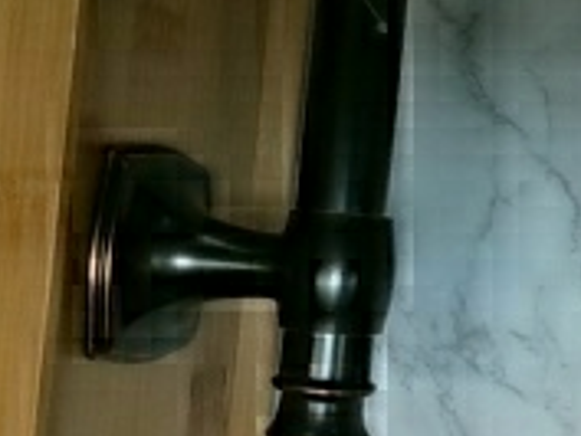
Q1. depth of pixel (234,391)
1: 308 millimeters 2: 536 millimeters
A1. 1

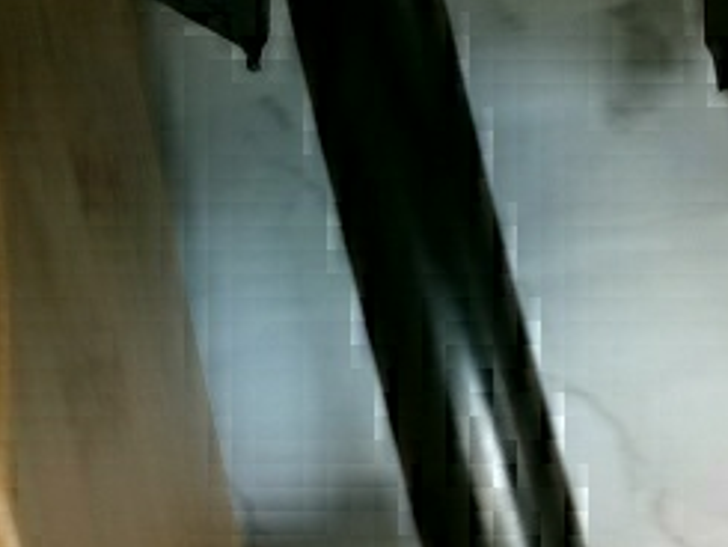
Q2. depth of pixel (536,191)
1: 208 millimeters 2: 106 millimeters
A2. 1

